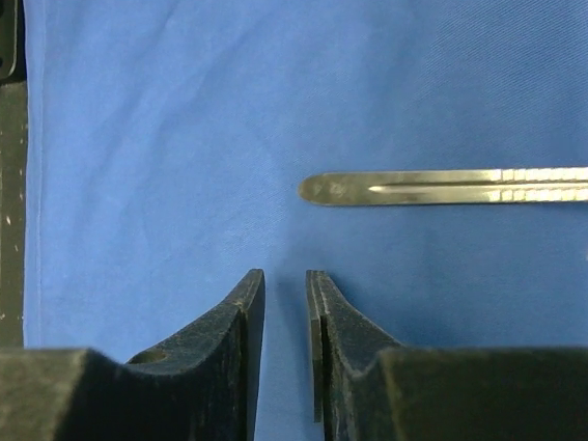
Between the spot at column 243, row 33 and the spot at column 82, row 246, the nearer to the camera turns out to be the spot at column 243, row 33.
Measured from the camera, the spot at column 318, row 52 is 152 mm away.
The direct distance between the spot at column 200, row 241 and the spot at column 243, row 33 works out to 88 mm.
The camera's distance to the spot at column 137, row 197 comes out to 196 mm.
As the crow flies, the spot at column 183, row 338 to the spot at column 318, row 52 is 114 mm.
Of the spot at column 372, row 263 and the spot at column 183, row 338, the one with the larger depth is the spot at column 372, row 263.
The spot at column 200, row 241 lies at roughly 177 mm from the camera.
